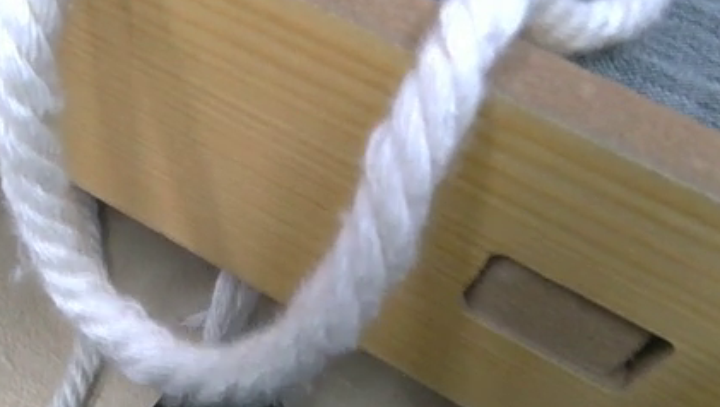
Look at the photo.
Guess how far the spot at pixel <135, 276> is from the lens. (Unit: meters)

0.16 m.

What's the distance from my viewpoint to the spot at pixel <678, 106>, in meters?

0.10 m.

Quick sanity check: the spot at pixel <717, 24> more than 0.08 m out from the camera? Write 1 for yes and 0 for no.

1

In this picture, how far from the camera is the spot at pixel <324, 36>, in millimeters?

73 mm.

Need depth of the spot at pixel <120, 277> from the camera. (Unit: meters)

0.16 m.

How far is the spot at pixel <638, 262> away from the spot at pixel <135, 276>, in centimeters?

11 cm.

